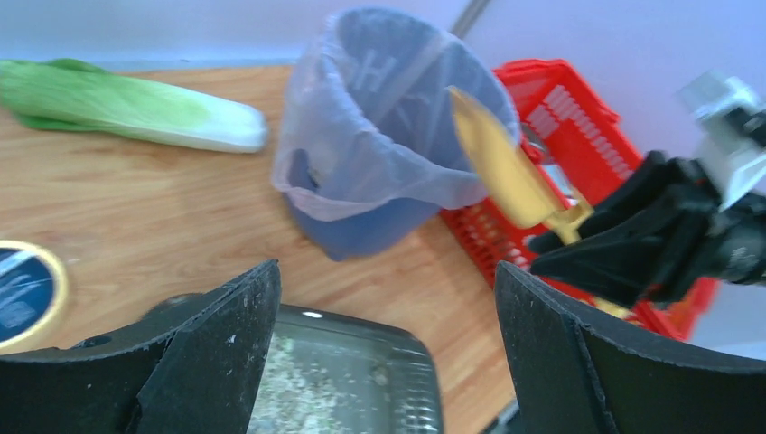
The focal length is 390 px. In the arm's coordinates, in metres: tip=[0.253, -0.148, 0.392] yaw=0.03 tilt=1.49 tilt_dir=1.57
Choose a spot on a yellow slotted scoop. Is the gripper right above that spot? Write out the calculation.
Yellow slotted scoop: at (522, 194)
Spot straight below the gripper: (248, 407)
Offset right in the image ~ 0.104 m
Offset up in the image ~ 0.083 m
Image right, in the arm's axes = (cos(yaw), sin(yaw)) = (cos(0.03), sin(0.03)) = (1.000, 0.030)
Image up, in the arm's axes = (-sin(yaw), cos(yaw)) = (-0.030, 1.000)
Move = offset right * image right + offset up * image up = 0.104 * (1.000, 0.030) + 0.083 * (-0.030, 1.000) = (0.102, 0.086) m
New position = tip + move = (0.253, -0.148) + (0.102, 0.086) = (0.355, -0.062) m
Length of the move = sqrt(0.102**2 + 0.086**2) = 0.133 m
Lined up (within 0.02 m)? 0.133 >= 0.02, so no
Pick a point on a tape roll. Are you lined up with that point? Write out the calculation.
Tape roll: at (32, 271)
Spot straight below the gripper: (248, 407)
Offset right in the image ~ -0.229 m
Offset up in the image ~ 0.098 m
Image right, in the arm's axes = (cos(yaw), sin(yaw)) = (cos(0.03), sin(0.03)) = (1.000, 0.030)
Image up, in the arm's axes = (-sin(yaw), cos(yaw)) = (-0.030, 1.000)
Move = offset right * image right + offset up * image up = -0.229 * (1.000, 0.030) + 0.098 * (-0.030, 1.000) = (-0.232, 0.091) m
New position = tip + move = (0.253, -0.148) + (-0.232, 0.091) = (0.021, -0.057) m
Length of the move = sqrt((-0.232)**2 + 0.091**2) = 0.249 m
Lined up (within 0.02 m)? 0.249 >= 0.02, so no
